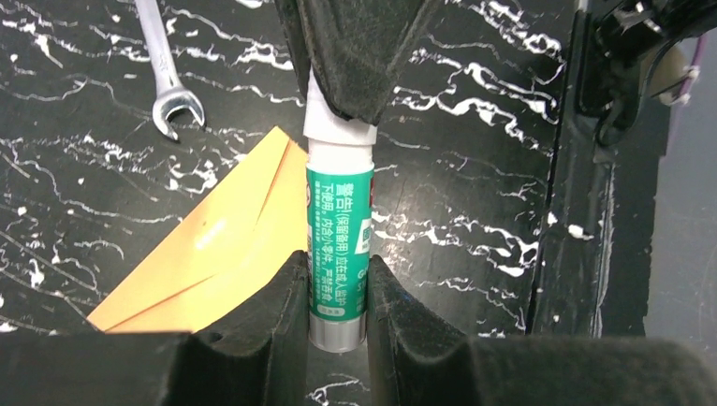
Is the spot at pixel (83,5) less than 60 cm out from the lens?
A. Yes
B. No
A.
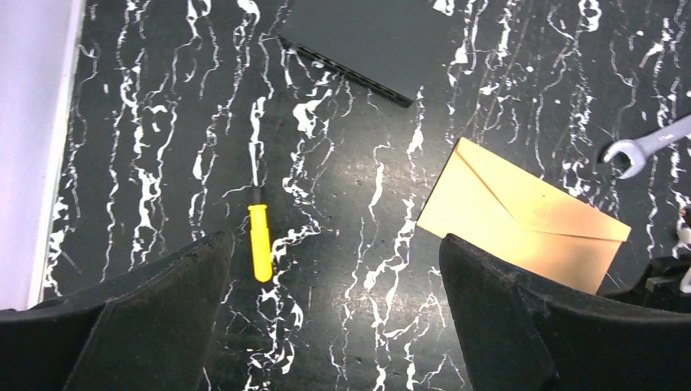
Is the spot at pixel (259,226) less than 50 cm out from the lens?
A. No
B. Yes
B.
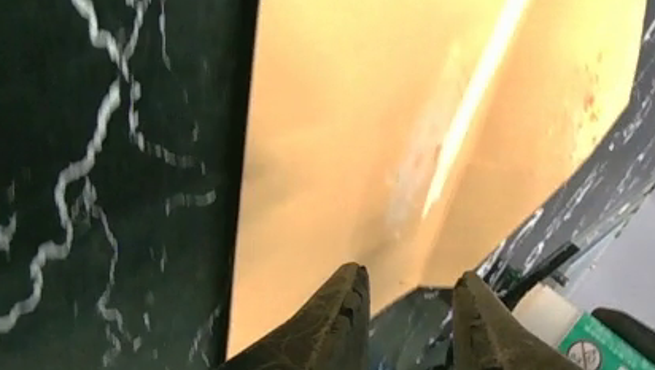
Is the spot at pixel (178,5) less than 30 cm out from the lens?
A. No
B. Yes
B.
